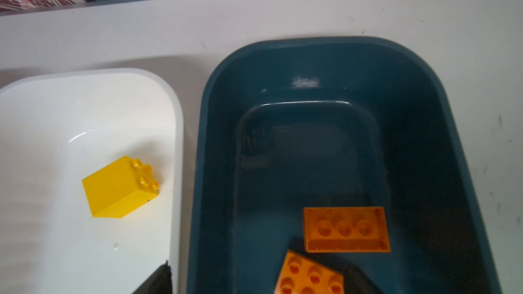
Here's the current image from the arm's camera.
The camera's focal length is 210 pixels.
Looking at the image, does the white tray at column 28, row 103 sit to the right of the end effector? no
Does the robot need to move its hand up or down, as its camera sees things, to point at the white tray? Up.
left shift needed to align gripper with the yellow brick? yes
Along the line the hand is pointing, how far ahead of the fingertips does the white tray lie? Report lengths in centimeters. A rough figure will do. Roughly 11 centimetres.
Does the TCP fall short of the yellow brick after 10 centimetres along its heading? no
